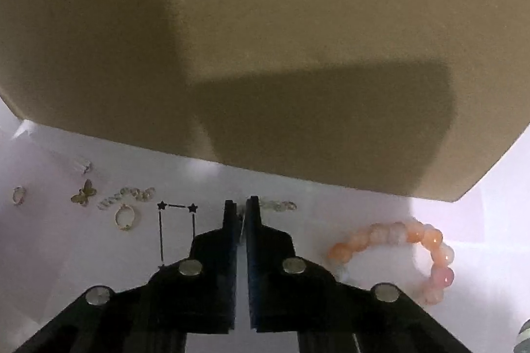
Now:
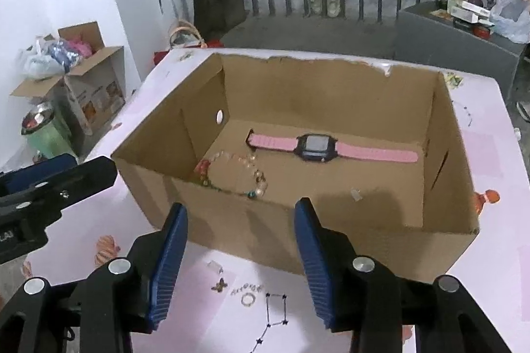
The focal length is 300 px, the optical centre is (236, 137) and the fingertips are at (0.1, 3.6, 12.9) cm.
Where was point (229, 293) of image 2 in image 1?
[98, 207]
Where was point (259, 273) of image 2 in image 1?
[150, 167]
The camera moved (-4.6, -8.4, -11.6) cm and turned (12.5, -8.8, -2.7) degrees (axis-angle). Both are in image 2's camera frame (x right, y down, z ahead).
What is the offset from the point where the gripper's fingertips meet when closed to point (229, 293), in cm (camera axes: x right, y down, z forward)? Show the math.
In image 1: (98, 207)
Lens distortion: too large to triangulate
Depth ~ 25.8 cm
Right of the camera ~ -0.7 cm
Down from the camera ~ 14.9 cm
From the fingertips = (right, down, depth) - fingertips = (-0.7, 14.9, 25.8) - (0.1, 3.6, 12.9) = (-0.8, 11.3, 12.9) cm
Between the fingers? no
